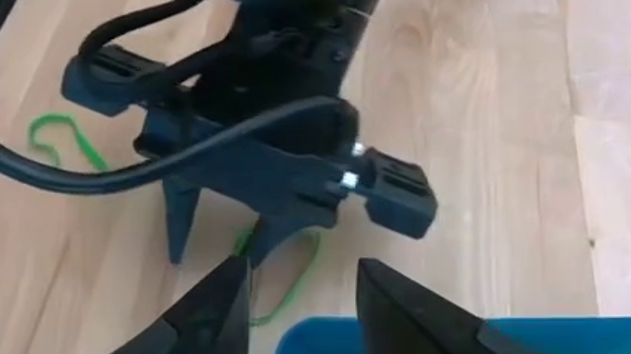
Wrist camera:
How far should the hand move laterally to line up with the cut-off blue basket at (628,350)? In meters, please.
Probably 0.157 meters to the right.
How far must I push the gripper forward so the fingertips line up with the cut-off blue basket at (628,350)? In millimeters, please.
87 millimeters more.
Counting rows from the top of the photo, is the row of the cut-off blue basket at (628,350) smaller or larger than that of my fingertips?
The row number is larger for the cut-off blue basket at (628,350).
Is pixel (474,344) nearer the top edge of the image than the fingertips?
No.
